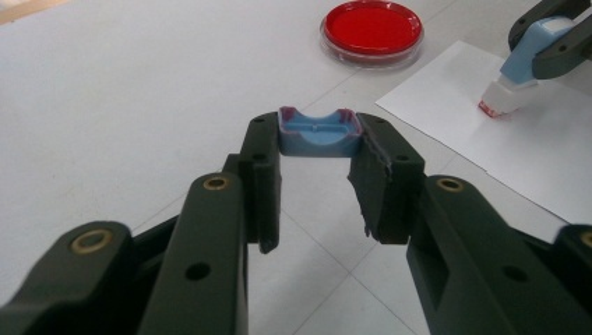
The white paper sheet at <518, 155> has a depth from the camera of 17.5 centimeters.
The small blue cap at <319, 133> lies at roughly 8.5 centimeters from the camera.
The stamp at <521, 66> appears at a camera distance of 16.5 centimeters.
